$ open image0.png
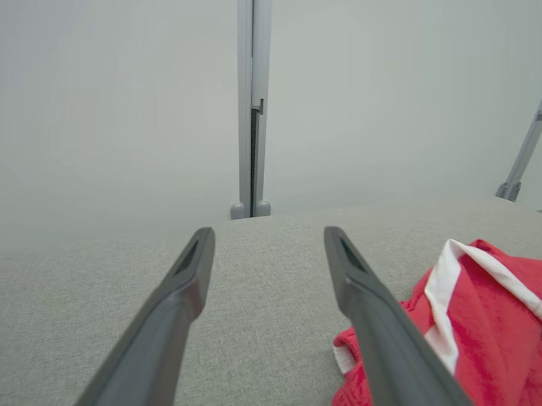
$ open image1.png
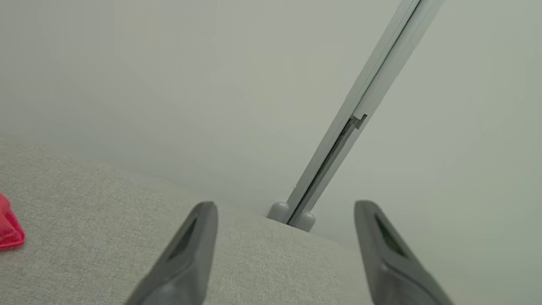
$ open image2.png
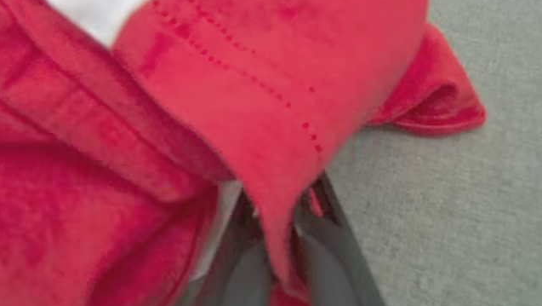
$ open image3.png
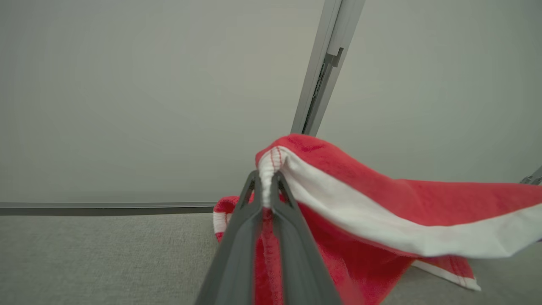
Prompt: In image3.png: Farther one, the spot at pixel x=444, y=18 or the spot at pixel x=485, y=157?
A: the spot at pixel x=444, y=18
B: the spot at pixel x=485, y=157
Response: B

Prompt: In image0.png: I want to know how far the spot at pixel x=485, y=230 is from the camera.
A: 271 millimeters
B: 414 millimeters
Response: B

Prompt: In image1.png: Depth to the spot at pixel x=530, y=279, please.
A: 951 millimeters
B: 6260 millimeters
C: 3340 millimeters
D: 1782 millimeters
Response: A

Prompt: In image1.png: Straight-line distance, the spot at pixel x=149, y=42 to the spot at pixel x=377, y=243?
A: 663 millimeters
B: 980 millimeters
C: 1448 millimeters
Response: A

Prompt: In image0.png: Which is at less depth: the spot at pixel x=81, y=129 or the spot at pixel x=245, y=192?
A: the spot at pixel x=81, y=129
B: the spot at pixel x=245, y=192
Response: A

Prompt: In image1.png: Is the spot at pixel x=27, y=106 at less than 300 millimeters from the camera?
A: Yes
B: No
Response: B

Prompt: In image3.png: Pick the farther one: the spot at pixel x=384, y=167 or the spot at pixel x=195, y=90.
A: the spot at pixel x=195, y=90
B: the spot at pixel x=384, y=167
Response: B

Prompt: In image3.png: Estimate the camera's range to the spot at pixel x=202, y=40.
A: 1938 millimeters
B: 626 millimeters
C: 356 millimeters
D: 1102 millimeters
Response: C

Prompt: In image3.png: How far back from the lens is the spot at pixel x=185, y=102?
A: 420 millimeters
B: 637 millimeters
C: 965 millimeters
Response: A

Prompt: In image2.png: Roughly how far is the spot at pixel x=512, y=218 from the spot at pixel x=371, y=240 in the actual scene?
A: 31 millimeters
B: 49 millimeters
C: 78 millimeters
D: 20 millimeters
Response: B

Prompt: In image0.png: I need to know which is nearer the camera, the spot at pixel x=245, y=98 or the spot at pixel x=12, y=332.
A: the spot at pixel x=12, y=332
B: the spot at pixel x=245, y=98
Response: A

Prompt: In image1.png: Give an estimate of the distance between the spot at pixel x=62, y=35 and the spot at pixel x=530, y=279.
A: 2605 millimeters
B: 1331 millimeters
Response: B

